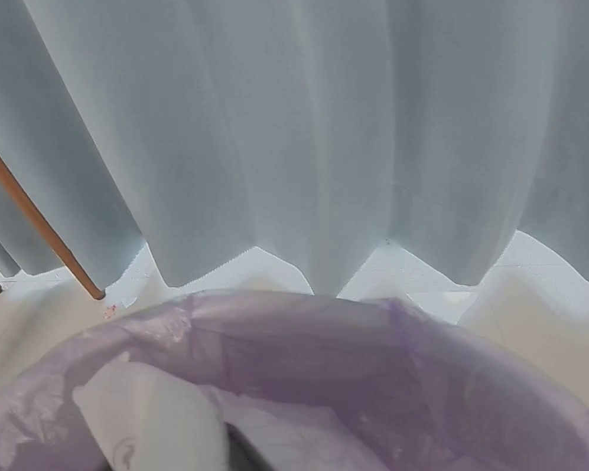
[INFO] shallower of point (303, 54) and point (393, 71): point (303, 54)
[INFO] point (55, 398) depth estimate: 0.075 m
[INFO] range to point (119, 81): 0.244 m
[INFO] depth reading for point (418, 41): 0.260 m
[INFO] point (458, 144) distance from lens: 0.286 m
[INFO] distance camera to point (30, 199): 0.298 m
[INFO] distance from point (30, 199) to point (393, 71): 0.446 m
